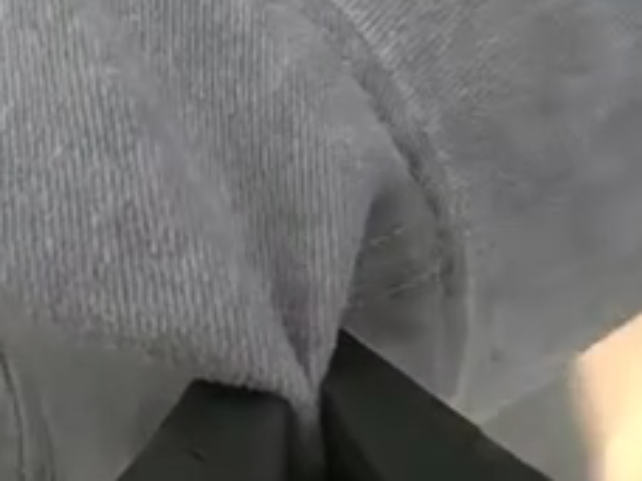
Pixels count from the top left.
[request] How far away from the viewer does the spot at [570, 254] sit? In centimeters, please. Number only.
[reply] 12
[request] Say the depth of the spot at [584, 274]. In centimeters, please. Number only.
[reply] 12
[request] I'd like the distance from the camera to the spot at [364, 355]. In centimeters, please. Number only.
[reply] 10
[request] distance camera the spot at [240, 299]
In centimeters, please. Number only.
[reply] 9
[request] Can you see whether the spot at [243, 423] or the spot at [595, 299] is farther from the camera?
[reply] spot at [595, 299]
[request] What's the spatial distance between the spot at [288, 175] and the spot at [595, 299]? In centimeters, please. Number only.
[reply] 6
